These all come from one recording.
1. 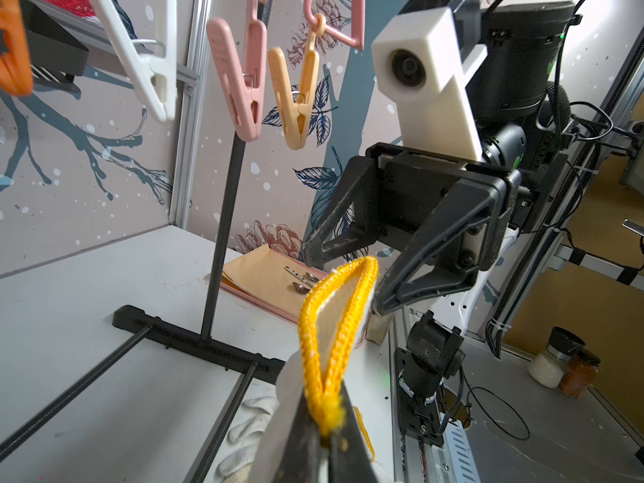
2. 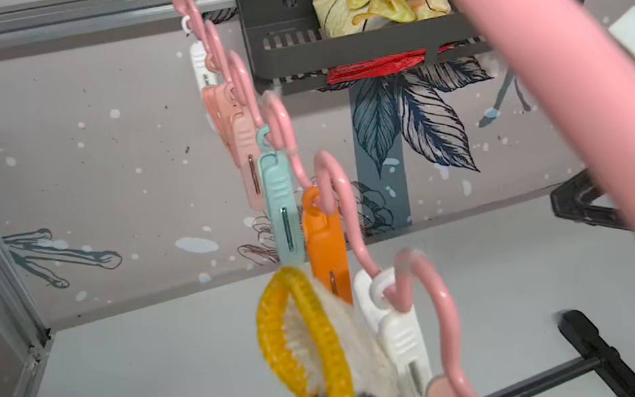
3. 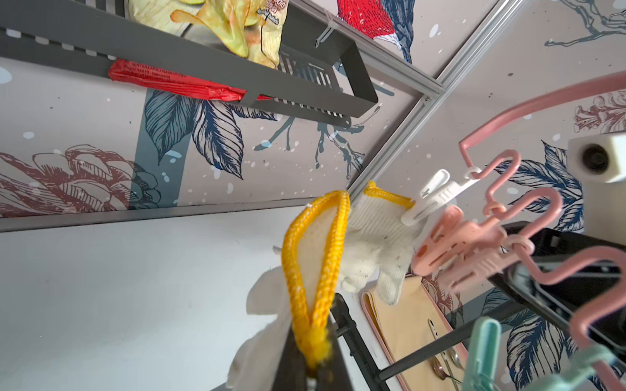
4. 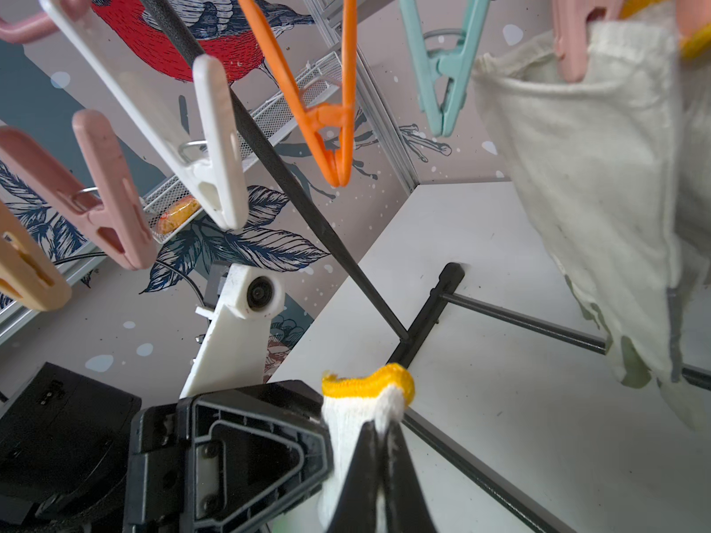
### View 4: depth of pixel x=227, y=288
About 19.3 cm.

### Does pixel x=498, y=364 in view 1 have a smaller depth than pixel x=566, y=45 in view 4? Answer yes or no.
No.

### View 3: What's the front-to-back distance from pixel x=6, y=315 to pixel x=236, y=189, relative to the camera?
About 32.4 cm.

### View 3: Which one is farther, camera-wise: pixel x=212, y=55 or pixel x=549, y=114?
Pixel x=549, y=114.

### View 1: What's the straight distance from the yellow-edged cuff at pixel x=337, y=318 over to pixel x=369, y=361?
About 52.1 cm.

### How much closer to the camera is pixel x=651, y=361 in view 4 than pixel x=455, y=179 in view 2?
63.7 cm.

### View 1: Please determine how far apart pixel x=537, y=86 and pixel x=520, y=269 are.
About 65.2 cm.

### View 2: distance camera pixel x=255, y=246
About 78.0 cm.

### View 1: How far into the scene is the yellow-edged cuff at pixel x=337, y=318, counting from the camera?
About 9.9 cm.

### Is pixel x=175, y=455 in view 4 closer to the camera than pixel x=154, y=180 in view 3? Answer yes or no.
Yes.

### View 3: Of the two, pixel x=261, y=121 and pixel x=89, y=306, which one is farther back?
Pixel x=261, y=121.

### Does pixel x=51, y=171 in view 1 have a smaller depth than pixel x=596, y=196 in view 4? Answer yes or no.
No.

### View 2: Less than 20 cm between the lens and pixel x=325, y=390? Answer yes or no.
Yes.

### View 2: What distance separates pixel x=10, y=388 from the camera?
About 69.6 cm.

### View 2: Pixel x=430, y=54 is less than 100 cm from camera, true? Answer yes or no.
Yes.

